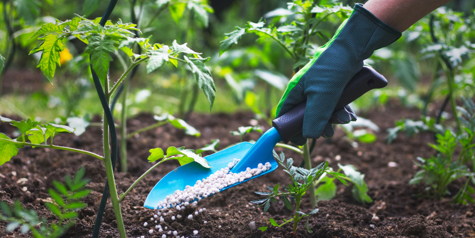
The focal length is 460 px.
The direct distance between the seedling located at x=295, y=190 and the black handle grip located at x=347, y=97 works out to 12.8 cm.
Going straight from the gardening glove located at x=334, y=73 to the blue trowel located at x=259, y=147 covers 12.5 cm.
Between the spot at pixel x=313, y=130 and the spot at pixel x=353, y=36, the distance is 11.6 cm.
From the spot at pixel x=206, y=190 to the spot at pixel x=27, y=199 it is 24.0 cm.
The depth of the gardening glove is 52.1 cm.
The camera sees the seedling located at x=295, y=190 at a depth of 50.6 cm.
